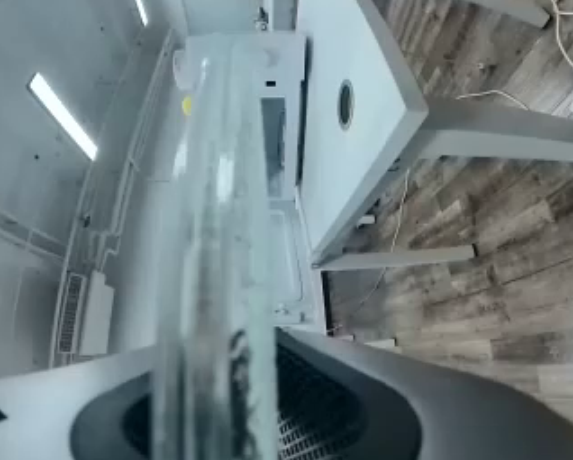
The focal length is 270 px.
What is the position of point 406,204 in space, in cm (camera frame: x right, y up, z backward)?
(68.8, 13.6, -151.3)

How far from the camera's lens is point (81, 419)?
0.156ft

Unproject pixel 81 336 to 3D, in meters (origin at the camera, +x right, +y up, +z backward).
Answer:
(-2.292, -1.283, -2.530)

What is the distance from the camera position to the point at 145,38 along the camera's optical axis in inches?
163.13

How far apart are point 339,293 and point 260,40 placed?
2607mm

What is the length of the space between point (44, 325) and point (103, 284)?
87.8 cm

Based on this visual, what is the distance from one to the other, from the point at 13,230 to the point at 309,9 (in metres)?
3.288

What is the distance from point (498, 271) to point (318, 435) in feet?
3.653

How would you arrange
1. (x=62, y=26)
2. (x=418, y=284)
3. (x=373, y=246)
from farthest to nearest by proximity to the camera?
(x=62, y=26), (x=373, y=246), (x=418, y=284)

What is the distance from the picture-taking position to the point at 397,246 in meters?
1.642

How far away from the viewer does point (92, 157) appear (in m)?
2.681

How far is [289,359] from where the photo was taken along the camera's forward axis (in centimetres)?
9.1

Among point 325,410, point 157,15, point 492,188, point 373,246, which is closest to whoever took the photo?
point 325,410

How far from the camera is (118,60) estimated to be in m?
3.749

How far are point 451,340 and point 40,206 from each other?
3937 millimetres

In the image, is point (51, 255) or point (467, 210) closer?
point (467, 210)

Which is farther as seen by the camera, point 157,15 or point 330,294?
point 157,15

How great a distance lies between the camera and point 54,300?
8.350 ft

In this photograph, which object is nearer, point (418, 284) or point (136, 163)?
point (418, 284)

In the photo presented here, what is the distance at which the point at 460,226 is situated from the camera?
108.9 cm

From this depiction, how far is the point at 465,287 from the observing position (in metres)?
1.061

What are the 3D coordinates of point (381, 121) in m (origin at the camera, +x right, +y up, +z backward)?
(0.089, 0.098, -0.235)

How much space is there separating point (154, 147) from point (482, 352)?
4.598m
